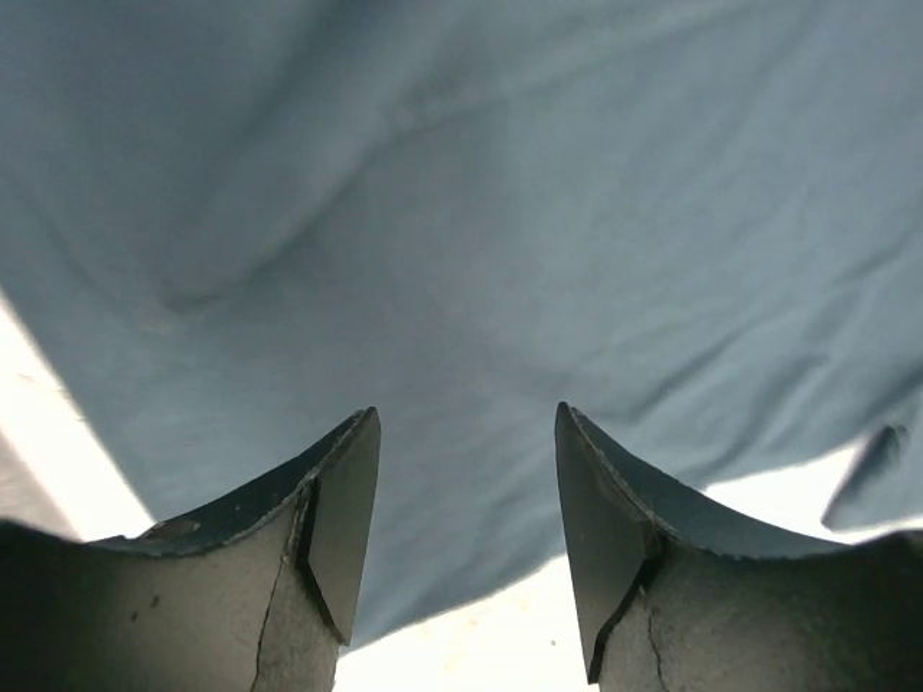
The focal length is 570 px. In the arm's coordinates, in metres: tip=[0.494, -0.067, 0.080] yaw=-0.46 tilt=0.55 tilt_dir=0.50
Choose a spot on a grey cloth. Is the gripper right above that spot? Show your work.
Grey cloth: at (459, 215)
Where the gripper would land: (406, 330)
Gap right in the picture ≈ 0.020 m
Gap up in the picture ≈ 0.039 m
Picture right, in the arm's axes = (cos(yaw), sin(yaw)) = (cos(-0.46), sin(-0.46)) = (0.896, -0.444)
Picture up, in the arm's axes = (-sin(yaw), cos(yaw)) = (0.444, 0.896)
Move = gap right · picture right + gap up · picture up = 0.020 · (0.896, -0.444) + 0.039 · (0.444, 0.896) = (0.035, 0.026) m
New position = tip + move = (0.494, -0.067) + (0.035, 0.026) = (0.529, -0.041) m
Distance to move = √(0.035² + 0.026²) = 0.044 m
Lined up (within 0.02 m)? 0.044 ≥ 0.02, so no
